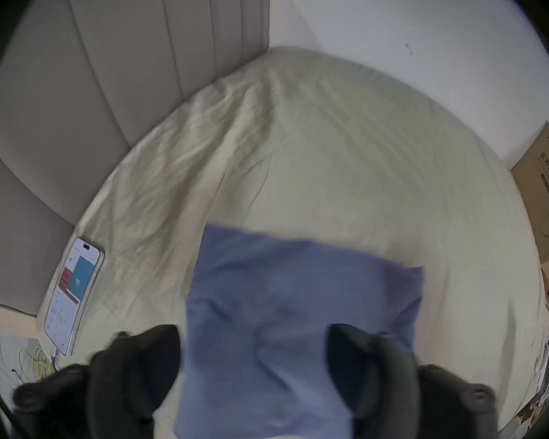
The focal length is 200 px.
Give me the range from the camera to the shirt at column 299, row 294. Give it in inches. 7.8 inches
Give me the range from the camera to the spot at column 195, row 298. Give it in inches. 7.4 inches
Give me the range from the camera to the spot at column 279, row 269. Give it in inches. 8.1 inches
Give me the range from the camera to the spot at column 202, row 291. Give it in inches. 7.5 inches
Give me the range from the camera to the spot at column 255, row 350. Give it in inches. 6.7 inches
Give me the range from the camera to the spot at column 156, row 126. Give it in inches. 12.8 inches
